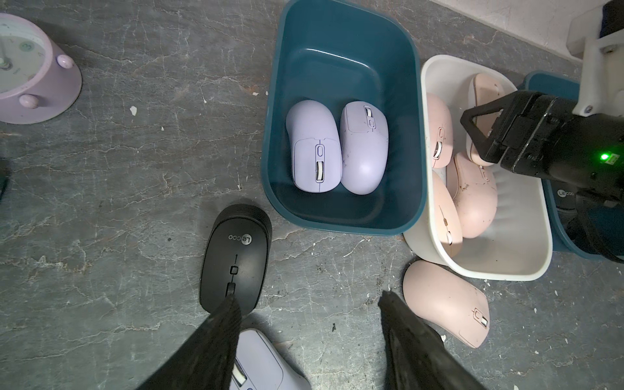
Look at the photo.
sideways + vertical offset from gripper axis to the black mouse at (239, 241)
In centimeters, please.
6.7 cm to the left and 4.6 cm down
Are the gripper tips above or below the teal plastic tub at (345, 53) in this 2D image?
below
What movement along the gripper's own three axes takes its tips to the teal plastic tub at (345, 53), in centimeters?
4.8 cm to the right, 10.5 cm up and 28.9 cm forward
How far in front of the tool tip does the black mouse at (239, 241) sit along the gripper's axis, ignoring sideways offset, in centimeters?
9.7 cm
